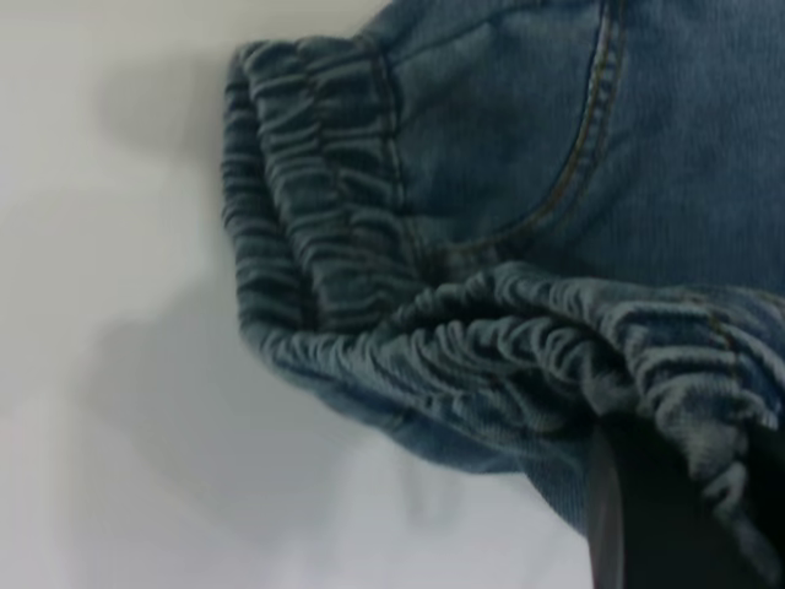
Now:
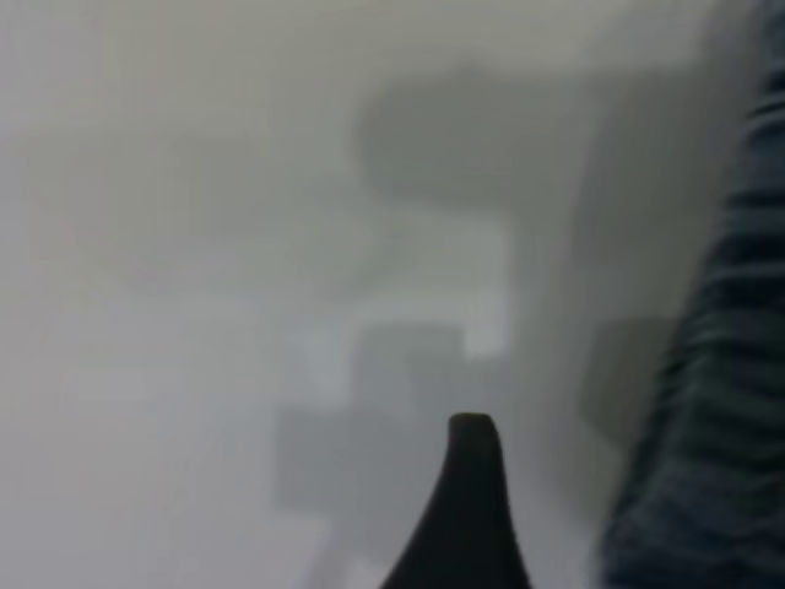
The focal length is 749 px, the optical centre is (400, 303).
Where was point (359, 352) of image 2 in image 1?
out of view
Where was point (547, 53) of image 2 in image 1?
out of view
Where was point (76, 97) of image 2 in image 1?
out of view
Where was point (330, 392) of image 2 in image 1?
out of view
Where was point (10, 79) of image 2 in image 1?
out of view
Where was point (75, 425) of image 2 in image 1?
out of view
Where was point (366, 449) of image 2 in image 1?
out of view
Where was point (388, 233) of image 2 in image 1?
out of view
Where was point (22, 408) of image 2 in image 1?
out of view
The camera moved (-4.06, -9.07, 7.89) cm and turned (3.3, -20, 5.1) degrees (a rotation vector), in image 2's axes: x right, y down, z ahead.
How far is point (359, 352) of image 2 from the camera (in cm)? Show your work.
Same point in image 1: out of view, so can't triangulate
Depth by eye ≈ 17.1 cm
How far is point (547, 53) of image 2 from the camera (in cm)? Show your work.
Same point in image 1: out of view, so can't triangulate
Depth by eye ≈ 16.3 cm
